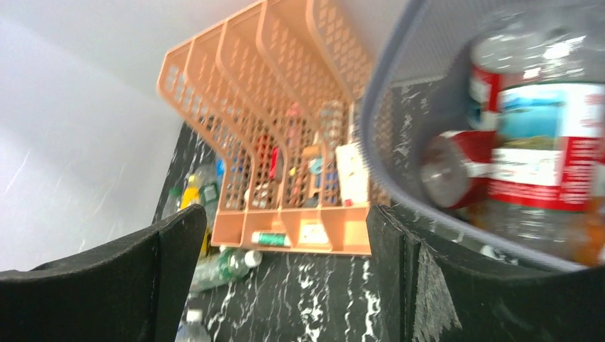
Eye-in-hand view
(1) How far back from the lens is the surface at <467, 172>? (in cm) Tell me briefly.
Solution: About 26.7 centimetres from the camera.
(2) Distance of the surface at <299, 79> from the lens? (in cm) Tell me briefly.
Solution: Looks like 47.9 centimetres.
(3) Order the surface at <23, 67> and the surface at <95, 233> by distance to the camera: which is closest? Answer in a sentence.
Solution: The closer one is the surface at <23, 67>.
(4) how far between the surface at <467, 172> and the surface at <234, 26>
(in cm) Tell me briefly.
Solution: Straight line: 39.2 centimetres.
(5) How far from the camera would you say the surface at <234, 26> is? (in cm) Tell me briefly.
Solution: 47.1 centimetres, roughly.
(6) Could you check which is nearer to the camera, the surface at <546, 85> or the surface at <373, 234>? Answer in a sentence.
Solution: The closer one is the surface at <373, 234>.
